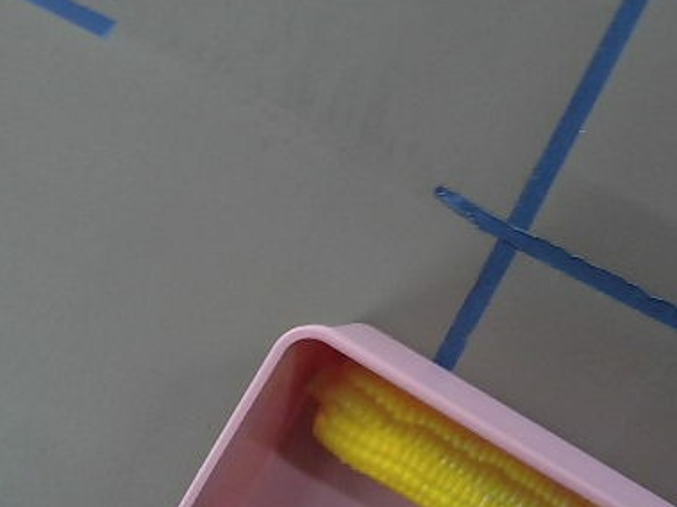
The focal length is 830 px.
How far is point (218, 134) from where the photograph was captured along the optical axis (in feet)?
1.24

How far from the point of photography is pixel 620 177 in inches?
13.85

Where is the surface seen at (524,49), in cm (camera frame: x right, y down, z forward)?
(7.9, -8.7, 35.6)

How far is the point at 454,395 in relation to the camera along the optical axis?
0.31m

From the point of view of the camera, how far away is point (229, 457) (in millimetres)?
298

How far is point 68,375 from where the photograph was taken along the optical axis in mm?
394

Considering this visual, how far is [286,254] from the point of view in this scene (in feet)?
1.23

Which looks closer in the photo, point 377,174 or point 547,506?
point 547,506

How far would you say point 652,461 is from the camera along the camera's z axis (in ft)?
1.16

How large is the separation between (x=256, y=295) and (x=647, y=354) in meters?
0.17

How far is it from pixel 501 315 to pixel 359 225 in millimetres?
73

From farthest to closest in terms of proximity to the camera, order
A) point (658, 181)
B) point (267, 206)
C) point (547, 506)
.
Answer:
point (267, 206), point (658, 181), point (547, 506)

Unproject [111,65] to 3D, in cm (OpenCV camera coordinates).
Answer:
(-10.5, -8.7, 38.4)

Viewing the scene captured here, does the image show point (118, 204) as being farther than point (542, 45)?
Yes

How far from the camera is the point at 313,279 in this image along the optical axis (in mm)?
374

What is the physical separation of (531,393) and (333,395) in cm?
9.1

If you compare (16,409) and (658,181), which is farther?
(16,409)

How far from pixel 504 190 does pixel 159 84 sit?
0.16 meters

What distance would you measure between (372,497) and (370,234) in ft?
0.38

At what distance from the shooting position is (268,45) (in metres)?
0.37

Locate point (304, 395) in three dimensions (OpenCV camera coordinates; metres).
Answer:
(-0.015, 0.062, 0.362)

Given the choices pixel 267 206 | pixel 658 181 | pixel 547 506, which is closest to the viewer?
pixel 547 506

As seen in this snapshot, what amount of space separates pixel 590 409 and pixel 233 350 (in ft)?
0.52
